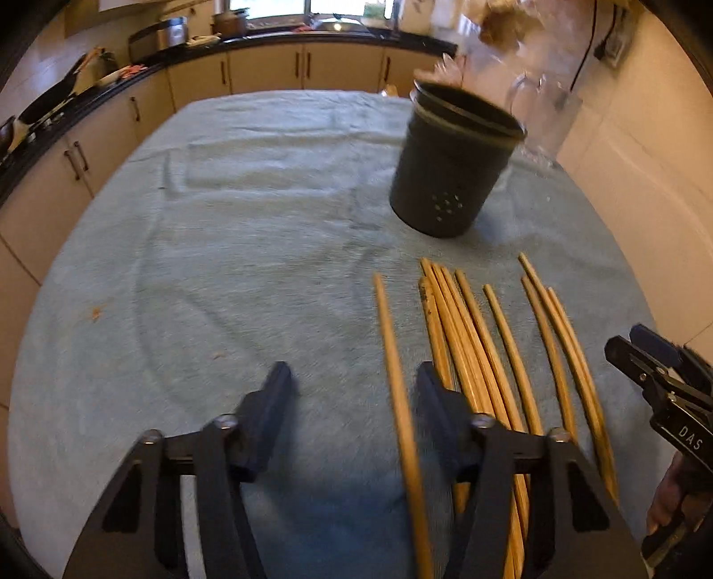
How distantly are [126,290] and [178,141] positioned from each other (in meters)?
0.233

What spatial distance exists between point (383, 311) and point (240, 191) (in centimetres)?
15.5

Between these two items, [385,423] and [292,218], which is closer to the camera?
[385,423]

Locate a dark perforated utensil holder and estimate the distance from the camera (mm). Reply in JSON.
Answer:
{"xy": [450, 165], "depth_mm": 147}

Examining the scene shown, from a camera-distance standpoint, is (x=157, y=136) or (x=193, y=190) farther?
(x=157, y=136)

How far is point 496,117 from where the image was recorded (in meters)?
0.150

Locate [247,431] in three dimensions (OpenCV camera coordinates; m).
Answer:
(-0.034, 0.042, 0.074)

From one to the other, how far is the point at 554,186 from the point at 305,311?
38.9 centimetres

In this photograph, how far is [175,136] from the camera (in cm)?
26.2

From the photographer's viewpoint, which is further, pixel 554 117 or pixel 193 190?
pixel 554 117

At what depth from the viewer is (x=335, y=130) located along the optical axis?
10.98 inches

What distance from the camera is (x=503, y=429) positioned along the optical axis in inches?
2.75

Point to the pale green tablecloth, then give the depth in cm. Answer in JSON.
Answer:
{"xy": [250, 250], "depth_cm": 17.1}

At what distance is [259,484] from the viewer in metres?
0.101

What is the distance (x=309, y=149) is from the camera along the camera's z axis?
0.816 feet

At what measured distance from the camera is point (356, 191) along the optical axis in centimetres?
21.6

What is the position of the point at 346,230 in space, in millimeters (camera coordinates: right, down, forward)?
(-6, -46, 189)

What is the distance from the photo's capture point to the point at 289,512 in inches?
3.74

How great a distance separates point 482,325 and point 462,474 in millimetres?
110
